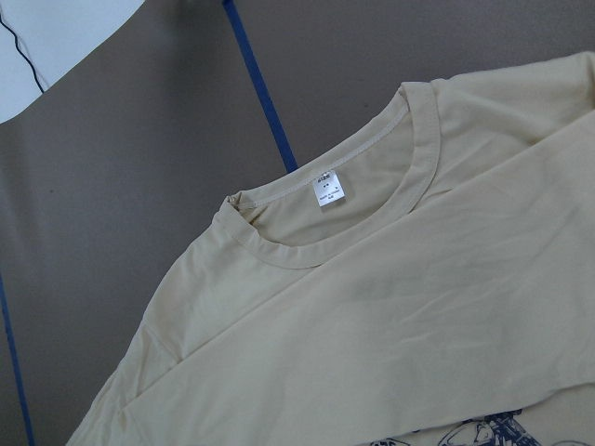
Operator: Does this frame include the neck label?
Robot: yes
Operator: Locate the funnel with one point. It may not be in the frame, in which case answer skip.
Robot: skip
